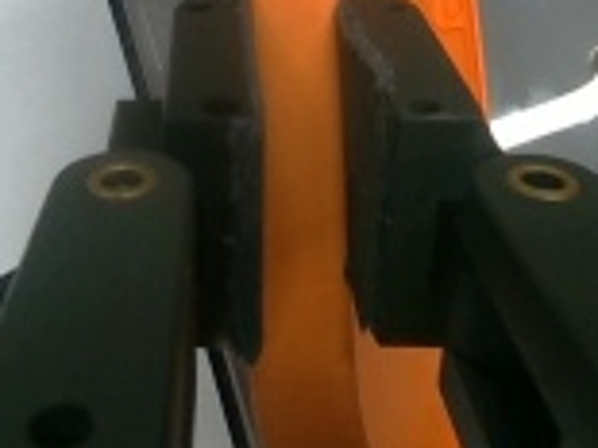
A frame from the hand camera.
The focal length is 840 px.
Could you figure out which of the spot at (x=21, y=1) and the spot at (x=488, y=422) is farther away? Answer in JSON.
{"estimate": "spot at (x=21, y=1)"}
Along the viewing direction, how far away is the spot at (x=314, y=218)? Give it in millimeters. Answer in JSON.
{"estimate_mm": 101}
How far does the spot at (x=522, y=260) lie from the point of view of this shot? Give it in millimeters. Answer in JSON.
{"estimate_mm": 72}
